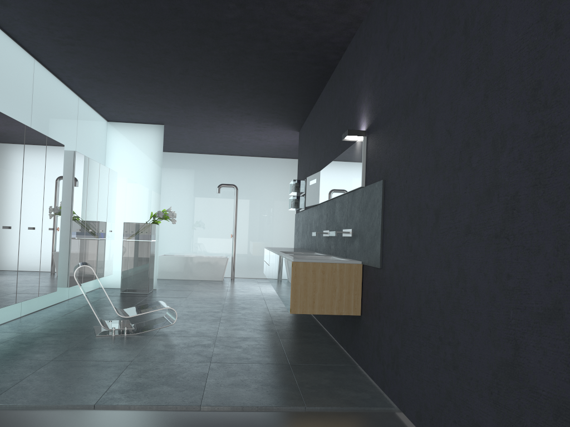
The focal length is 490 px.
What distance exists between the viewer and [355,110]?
18.8ft

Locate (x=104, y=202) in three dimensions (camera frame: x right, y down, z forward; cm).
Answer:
(-358, -44, 982)

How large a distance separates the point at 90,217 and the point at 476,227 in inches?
304

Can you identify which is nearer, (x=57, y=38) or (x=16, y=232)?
(x=16, y=232)

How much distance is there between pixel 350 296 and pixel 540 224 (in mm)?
3074

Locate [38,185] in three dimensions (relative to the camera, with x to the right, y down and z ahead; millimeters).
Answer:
(-3286, -511, 6583)

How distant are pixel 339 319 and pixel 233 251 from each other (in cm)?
858

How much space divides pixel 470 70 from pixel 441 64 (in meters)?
0.46

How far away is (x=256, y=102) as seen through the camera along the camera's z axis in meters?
9.12

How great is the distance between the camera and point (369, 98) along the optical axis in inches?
202

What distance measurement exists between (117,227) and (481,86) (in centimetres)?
979

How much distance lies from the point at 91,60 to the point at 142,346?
4311mm

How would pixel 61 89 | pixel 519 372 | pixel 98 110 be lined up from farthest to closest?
pixel 98 110 → pixel 61 89 → pixel 519 372

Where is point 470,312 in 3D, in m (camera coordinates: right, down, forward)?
(1.02, 0.49, 2.72)

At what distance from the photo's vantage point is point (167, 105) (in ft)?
31.7

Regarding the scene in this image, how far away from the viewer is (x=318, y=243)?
7.98m

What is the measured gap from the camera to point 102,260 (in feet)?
32.1

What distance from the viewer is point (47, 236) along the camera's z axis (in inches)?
274

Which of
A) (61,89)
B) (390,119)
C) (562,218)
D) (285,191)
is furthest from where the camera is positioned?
(285,191)

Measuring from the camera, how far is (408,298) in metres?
3.71

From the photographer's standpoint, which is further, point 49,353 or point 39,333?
point 39,333

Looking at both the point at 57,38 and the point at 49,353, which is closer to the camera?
the point at 49,353

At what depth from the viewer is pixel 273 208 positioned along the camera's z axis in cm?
1533
